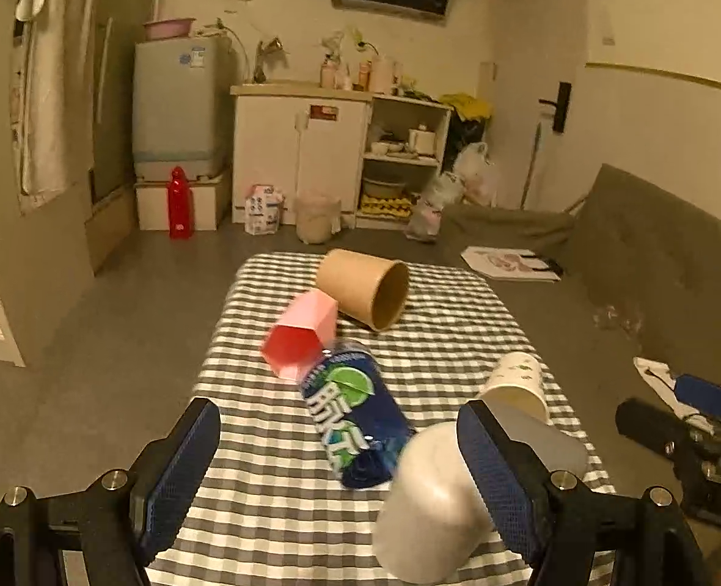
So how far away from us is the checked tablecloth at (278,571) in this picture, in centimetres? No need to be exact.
19 cm.
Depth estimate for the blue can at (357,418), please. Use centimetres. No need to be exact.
24 cm.
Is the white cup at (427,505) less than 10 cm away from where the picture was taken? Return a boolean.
False
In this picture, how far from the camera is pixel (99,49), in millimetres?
1082 mm.
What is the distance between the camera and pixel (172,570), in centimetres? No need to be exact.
17 cm.
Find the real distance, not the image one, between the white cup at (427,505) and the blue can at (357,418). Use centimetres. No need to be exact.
9 cm.
